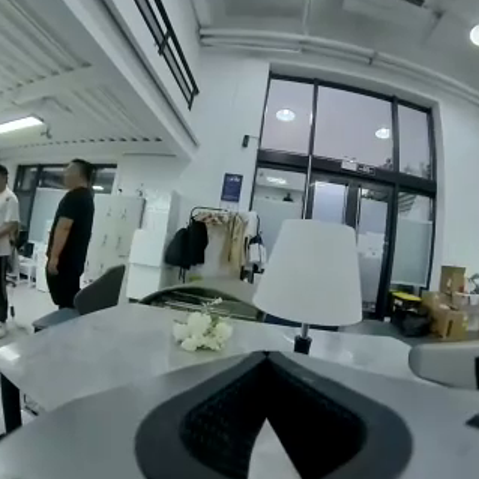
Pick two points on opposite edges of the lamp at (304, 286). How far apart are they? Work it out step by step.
Physical span ≈ 19.0 cm
Opposite edges: (259, 286), (359, 286)
Span in pixels = 359 - 259 = 100 px
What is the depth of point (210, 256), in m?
3.461
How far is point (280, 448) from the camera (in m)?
0.292
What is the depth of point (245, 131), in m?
3.565
